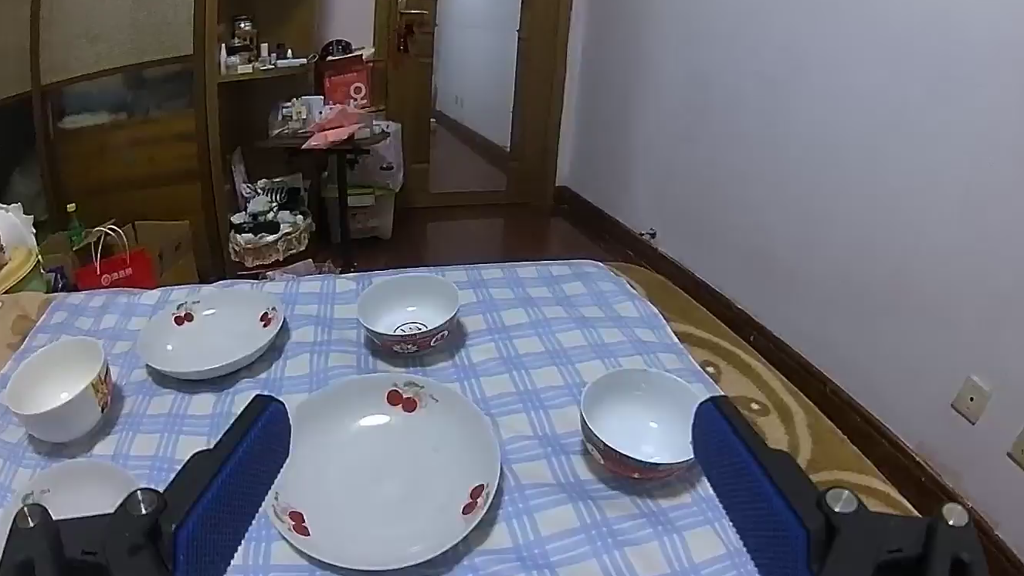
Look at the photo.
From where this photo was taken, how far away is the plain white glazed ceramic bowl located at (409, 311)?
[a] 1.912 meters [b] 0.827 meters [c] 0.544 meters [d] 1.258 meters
[c] 0.544 meters
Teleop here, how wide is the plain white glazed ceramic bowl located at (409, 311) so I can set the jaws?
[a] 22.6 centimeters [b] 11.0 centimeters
[b] 11.0 centimeters
